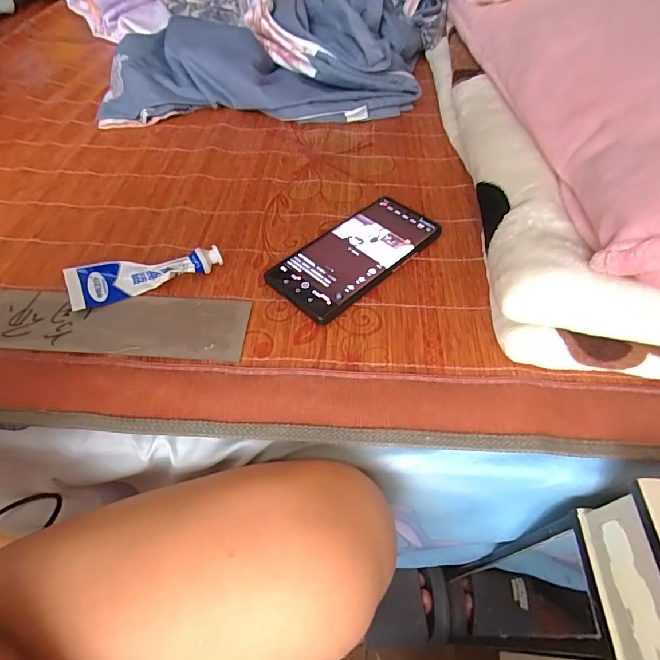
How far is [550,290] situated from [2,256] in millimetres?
475

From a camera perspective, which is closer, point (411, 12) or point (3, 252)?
point (3, 252)

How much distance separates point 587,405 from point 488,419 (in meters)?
0.075

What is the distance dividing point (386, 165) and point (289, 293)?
235mm

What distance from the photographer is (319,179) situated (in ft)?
1.511

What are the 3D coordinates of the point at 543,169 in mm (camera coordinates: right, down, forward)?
(181, -135, 343)

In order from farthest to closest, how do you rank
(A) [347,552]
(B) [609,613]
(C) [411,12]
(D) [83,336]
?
1. (C) [411,12]
2. (D) [83,336]
3. (B) [609,613]
4. (A) [347,552]

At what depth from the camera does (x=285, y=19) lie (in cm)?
57.5

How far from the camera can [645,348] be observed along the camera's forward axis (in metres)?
0.275

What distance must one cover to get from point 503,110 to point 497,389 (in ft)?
1.048

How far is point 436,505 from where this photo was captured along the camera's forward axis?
13.77 inches

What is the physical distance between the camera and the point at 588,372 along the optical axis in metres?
0.302

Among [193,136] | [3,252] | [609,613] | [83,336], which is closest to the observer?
[609,613]

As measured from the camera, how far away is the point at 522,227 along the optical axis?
0.303 metres

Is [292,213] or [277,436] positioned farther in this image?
[292,213]

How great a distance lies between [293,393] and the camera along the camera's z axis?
291mm

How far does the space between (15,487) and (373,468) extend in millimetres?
370

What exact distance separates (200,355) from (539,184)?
0.303 m

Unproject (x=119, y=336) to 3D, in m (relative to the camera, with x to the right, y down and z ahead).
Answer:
(-0.166, 0.005, 0.321)

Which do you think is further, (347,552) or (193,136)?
(193,136)

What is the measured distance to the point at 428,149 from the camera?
1.731 feet

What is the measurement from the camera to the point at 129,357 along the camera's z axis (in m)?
0.311

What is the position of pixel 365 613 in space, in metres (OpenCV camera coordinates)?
(0.018, 0.147, 0.211)
